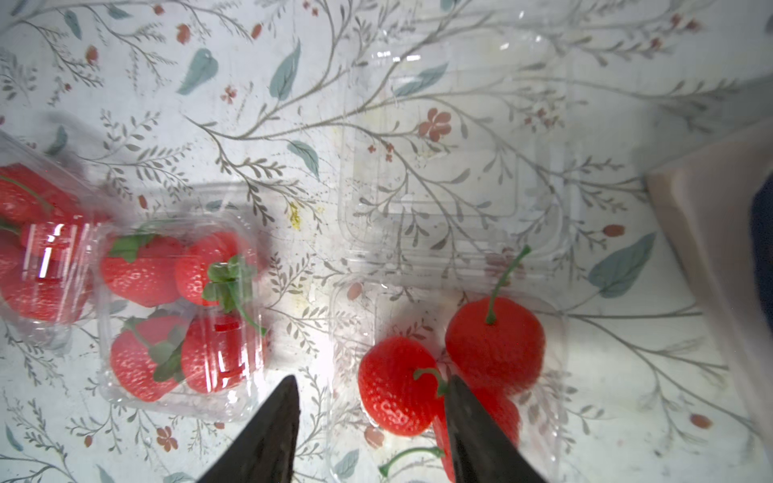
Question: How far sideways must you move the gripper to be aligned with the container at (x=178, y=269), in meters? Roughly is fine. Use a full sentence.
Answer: To line the gripper up with the container at (x=178, y=269), it needs to move 0.10 meters left.

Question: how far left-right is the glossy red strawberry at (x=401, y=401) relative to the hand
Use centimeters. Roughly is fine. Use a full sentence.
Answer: The TCP must translate sideways to align with the glossy red strawberry at (x=401, y=401), by 1 centimeter right.

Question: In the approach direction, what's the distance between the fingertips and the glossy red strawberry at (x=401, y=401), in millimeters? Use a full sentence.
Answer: Ignoring sideways offset, the glossy red strawberry at (x=401, y=401) is ahead of the fingertips along the gripper's axis by 13 millimeters.

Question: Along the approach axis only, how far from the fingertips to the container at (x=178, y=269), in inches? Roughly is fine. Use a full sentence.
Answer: The approach depth from the fingertips to the container at (x=178, y=269) is about 2 inches.

